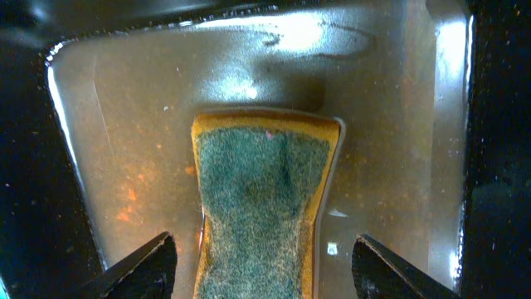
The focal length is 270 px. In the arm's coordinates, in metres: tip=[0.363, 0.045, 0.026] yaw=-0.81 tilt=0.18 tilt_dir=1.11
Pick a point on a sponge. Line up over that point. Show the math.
Sponge: at (264, 150)
Where the gripper would land: (263, 242)
Offset right in the picture ≈ 0.000 m
Offset up in the picture ≈ 0.035 m
Picture right, in the arm's axes = (cos(yaw), sin(yaw)) = (cos(-0.81), sin(-0.81)) = (0.689, -0.724)
Picture up, in the arm's axes = (-sin(yaw), cos(yaw)) = (0.724, 0.689)
Move = offset right × picture right + offset up × picture up = 0.000 × (0.689, -0.724) + 0.035 × (0.724, 0.689) = (0.025, 0.024) m
Goal = tip + move = (0.363, 0.045) + (0.025, 0.024) = (0.388, 0.069) m
Distance to move = √(0.025² + 0.024²) = 0.035 m
Lined up already (within 0.02 m)? 0.035 ≥ 0.02, so no
